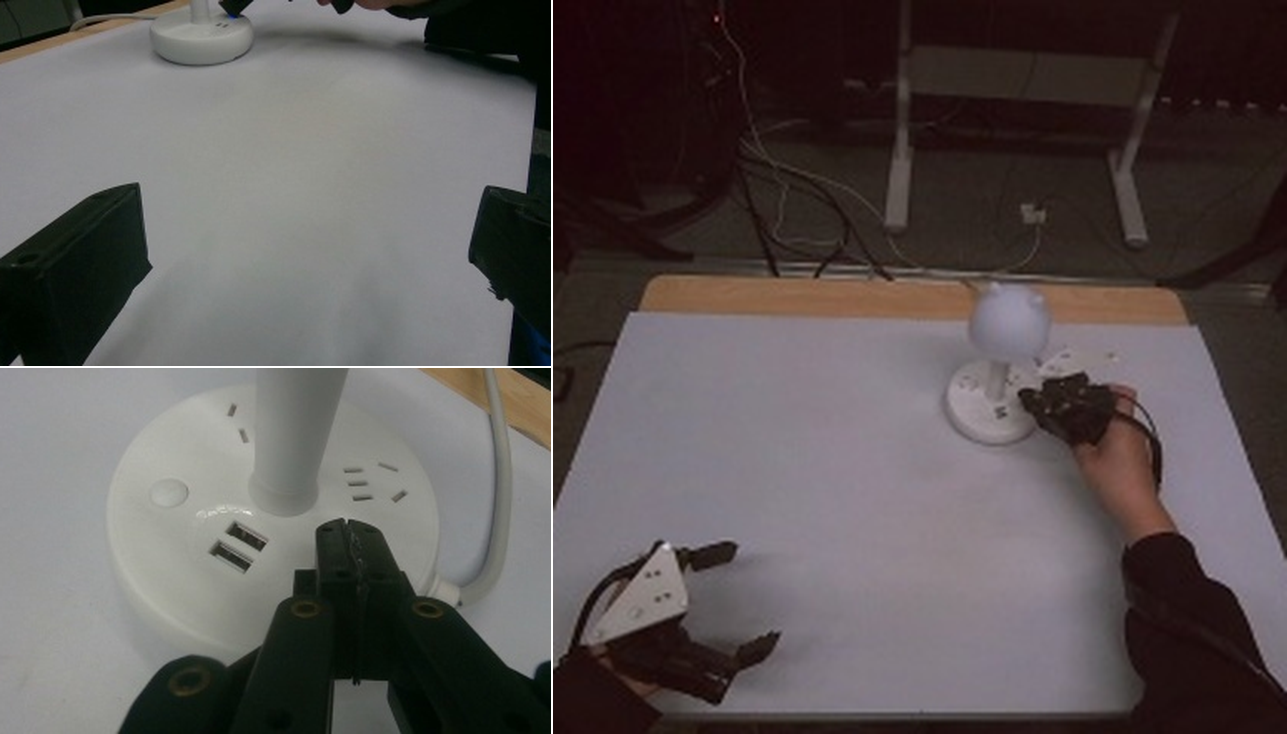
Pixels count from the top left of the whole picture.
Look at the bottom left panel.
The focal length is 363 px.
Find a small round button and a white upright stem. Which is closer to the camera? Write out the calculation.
Small round button: at (167, 493), depth ~ 11.9 cm
White upright stem: at (295, 426), depth ~ 9.2 cm
Depths: 9.2 < 11.9
Closer to the camera: white upright stem
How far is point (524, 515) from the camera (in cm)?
17.8
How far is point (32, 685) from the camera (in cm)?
11.1
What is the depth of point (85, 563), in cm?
13.2
